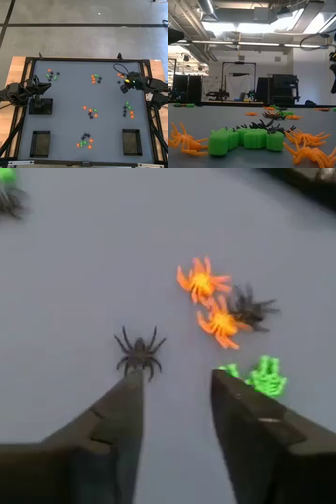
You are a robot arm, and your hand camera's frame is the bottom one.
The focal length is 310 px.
To grab the green trinket at (260, 375), do I steer left or right? Reply in plain English. Right, as far as I can tell.
fingertips to the black spider at (138, 351), forward component along the gripper's axis only? A rough figure will do. Reply in plain English. Looks like 70 mm.
If the gripper were to line up with the black spider at (138, 351), would it shift left or right? Reply in plain English. I'd say left.
How far in front of the tool tip does the green trinket at (260, 375) sit along the tool axis, ignoring sideways offset? A rough figure will do. Reply in plain English. 55 mm or so.
